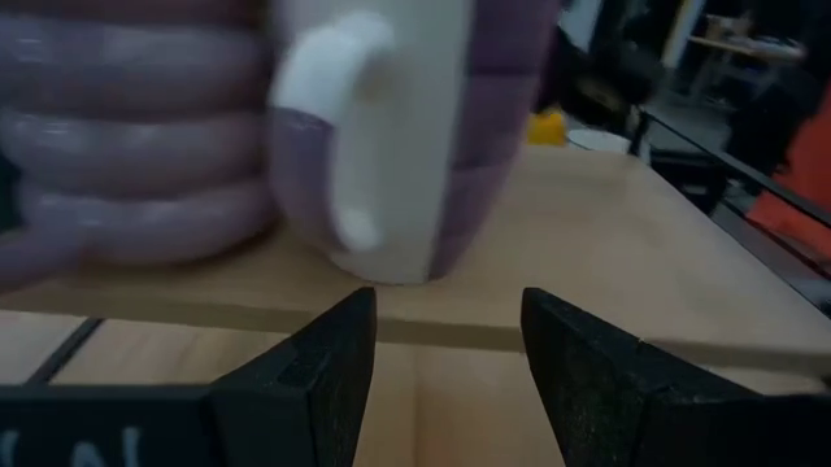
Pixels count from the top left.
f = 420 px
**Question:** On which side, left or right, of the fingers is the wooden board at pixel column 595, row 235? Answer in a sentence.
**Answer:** With respect to the fingers, the wooden board at pixel column 595, row 235 is located on the right.

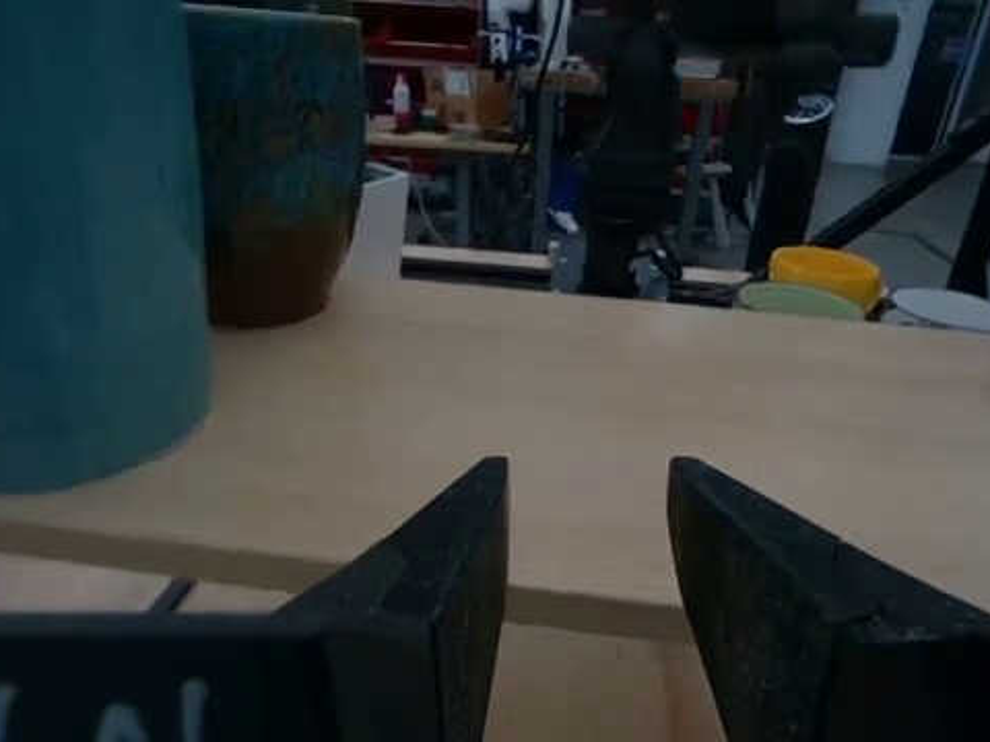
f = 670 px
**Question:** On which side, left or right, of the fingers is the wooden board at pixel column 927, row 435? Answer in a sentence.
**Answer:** With respect to the fingers, the wooden board at pixel column 927, row 435 is located on the right.

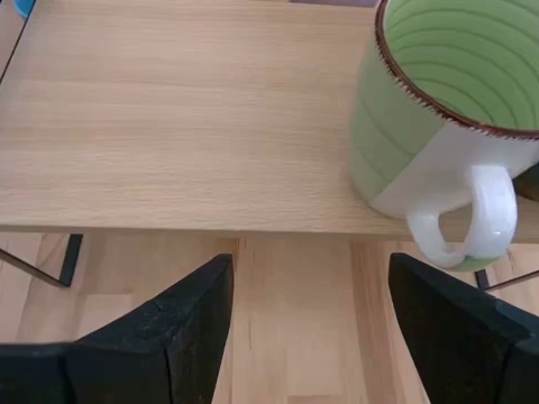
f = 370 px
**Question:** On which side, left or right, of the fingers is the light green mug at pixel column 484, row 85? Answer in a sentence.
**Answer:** With respect to the fingers, the light green mug at pixel column 484, row 85 is located on the right.

